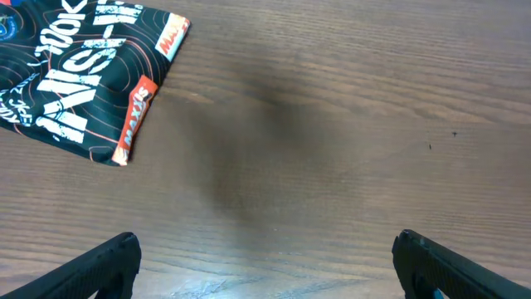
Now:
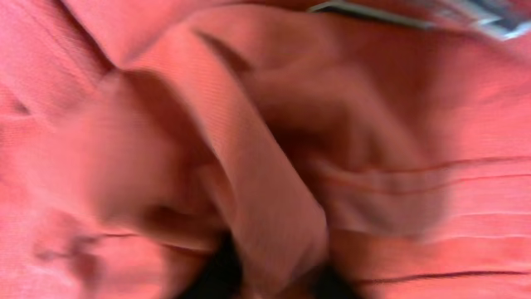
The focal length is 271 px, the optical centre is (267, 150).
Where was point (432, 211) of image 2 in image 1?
[310, 85]
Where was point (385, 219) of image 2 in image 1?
[296, 90]
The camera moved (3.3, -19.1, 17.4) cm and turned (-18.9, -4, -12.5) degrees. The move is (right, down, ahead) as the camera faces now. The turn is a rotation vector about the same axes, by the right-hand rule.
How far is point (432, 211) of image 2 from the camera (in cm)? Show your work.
Match in image 1: (310, 85)
Lens distortion: small
Corrected for the turn = (310, 85) rotated by (18.9, 4, 12.5) degrees = (364, -7)
Parallax in y = -7 - 211 = -218 px
Pixels from centre = -7 - 150 = -157 px
Depth = (focal length * move down - pixels from centre * move ahead) / parallax = (271 * (-19.1) - (-157) * 17.4) / (-218) = (-5176.1 - (-2731.8)) / (-218) = -2444.3 / (-218) = 11.2 cm
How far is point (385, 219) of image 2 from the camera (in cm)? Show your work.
Match in image 1: (296, 90)
Lens distortion: small
Corrected for the turn = (296, 90) rotated by (18.9, 4, 12.5) degrees = (346, -4)
Parallax in y = -4 - 219 = -223 px
Pixels from centre = -4 - 150 = -154 px
Depth = (focal length * move down - pixels from centre * move ahead) / parallax = (271 * (-19.1) - (-154) * 17.4) / (-223) = (-5176.1 - (-2679.6)) / (-223) = -2496.5 / (-223) = 11.2 cm
